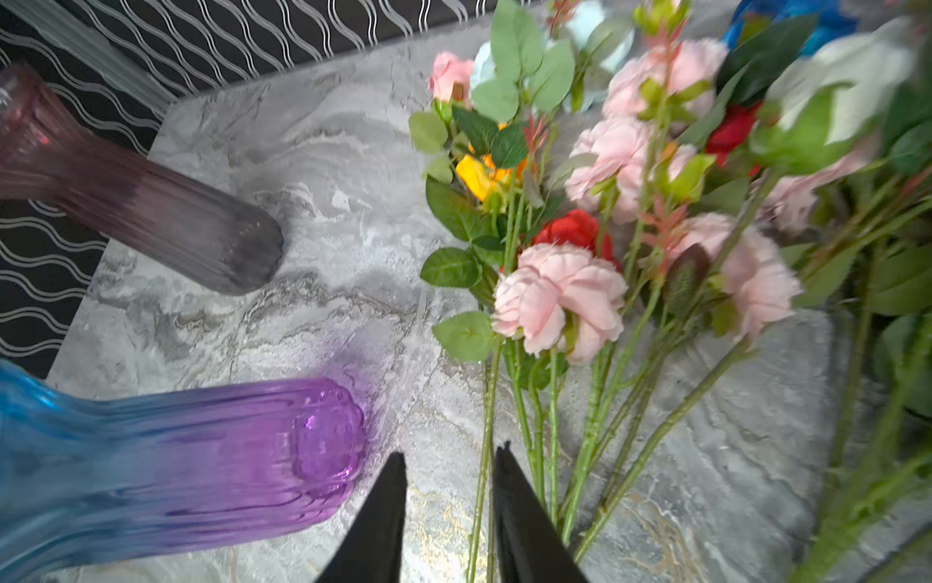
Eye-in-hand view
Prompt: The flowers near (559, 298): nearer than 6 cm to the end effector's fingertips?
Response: No

